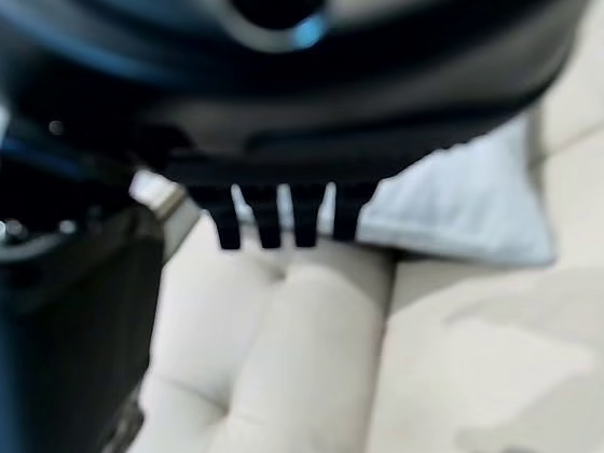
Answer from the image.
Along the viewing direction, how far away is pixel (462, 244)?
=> That's 0.348m.
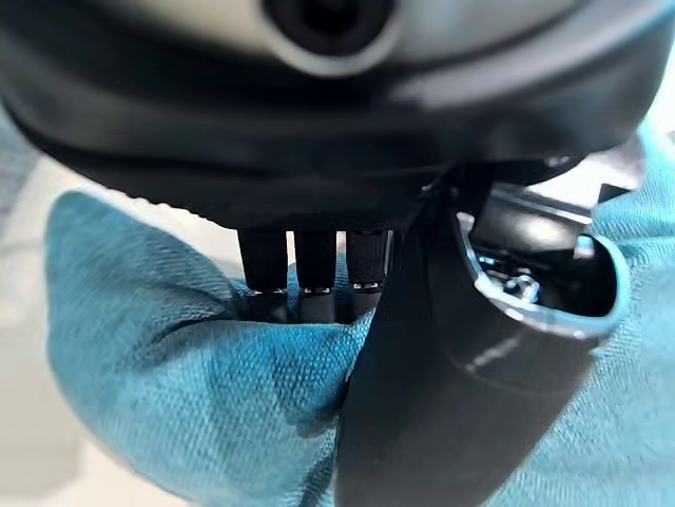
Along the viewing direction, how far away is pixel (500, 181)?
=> That's 0.060m.
